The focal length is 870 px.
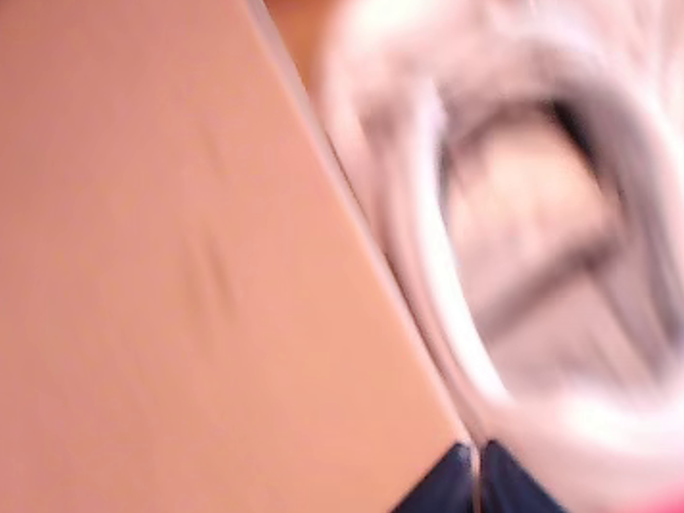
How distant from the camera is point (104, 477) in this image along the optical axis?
0.750ft

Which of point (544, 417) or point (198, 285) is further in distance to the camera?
point (198, 285)

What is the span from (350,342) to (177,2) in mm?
140

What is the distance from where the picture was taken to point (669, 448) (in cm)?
18.3

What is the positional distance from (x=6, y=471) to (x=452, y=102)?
0.539 ft

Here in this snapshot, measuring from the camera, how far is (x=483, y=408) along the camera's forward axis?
0.195 meters

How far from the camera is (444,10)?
349mm

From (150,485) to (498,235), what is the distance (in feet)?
0.400

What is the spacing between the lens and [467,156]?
28.3 cm

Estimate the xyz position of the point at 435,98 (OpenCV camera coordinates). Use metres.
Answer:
(0.026, -0.045, 0.245)

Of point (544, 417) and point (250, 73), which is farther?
point (250, 73)

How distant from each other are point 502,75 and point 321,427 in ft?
0.396

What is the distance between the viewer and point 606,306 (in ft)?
0.905

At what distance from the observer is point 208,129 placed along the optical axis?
9.81 inches

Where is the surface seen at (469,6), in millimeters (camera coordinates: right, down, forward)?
(51, -100, 348)

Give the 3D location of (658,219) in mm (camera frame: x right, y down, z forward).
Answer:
(89, -10, 236)

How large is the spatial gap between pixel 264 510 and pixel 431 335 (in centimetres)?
5.5

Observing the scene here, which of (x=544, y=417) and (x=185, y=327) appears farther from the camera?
(x=185, y=327)

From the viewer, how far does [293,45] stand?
0.408m

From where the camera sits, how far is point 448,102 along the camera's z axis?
252 millimetres

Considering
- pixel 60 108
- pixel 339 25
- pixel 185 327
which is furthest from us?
pixel 339 25

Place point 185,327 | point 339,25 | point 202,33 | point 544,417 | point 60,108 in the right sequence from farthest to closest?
point 339,25, point 60,108, point 202,33, point 185,327, point 544,417

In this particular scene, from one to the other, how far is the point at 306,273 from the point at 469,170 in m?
0.094
